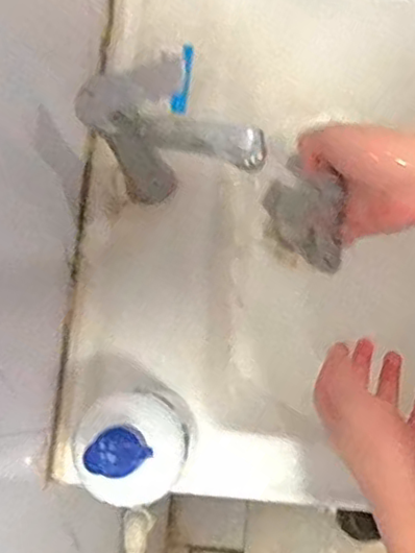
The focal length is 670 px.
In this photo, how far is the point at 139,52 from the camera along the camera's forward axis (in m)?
0.61

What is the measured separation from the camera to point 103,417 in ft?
1.43

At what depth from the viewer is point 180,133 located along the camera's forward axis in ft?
1.54

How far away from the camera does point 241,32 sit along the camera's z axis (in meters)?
0.65

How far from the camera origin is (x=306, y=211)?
52.1 cm

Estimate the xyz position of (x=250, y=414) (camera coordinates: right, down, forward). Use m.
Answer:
(0.037, 0.119, 0.577)

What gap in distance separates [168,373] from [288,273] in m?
0.18

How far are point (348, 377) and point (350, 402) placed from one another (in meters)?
0.02

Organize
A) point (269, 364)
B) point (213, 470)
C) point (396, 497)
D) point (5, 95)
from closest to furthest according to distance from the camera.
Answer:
point (396, 497)
point (5, 95)
point (213, 470)
point (269, 364)

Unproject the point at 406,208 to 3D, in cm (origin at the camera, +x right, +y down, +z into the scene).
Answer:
(14.1, -4.8, 47.0)

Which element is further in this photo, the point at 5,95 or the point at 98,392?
the point at 98,392

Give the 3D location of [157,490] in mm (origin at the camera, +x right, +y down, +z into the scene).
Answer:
(-32, 140, 440)

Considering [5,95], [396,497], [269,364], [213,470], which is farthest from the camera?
[269,364]

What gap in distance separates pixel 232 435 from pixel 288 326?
0.15 metres

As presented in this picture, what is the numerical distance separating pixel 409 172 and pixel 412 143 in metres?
0.02

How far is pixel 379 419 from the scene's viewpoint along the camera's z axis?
421 millimetres

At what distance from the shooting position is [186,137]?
0.47 metres

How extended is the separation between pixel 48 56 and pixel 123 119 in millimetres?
125

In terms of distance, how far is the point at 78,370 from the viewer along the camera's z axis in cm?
55.5

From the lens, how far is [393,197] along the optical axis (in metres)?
0.47

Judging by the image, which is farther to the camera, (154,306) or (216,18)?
(216,18)

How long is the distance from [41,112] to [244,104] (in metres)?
0.25

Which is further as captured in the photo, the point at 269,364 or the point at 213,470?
the point at 269,364
